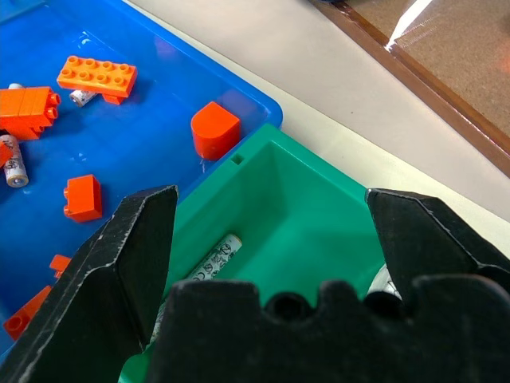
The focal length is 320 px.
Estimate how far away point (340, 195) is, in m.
0.17
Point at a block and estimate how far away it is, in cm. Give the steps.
Position in the image: (84, 207)
Edges: (82, 176), (82, 222)
Size in the image = 222 - 176 = 46 px
Physical size: about 3.4 cm
Depth = focal length * physical size / size in the image = 320 * 3.4 / 46 = 23.7 cm
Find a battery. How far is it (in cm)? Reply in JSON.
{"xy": [14, 171], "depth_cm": 23.9}
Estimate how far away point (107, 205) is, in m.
0.24
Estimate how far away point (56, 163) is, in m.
0.25
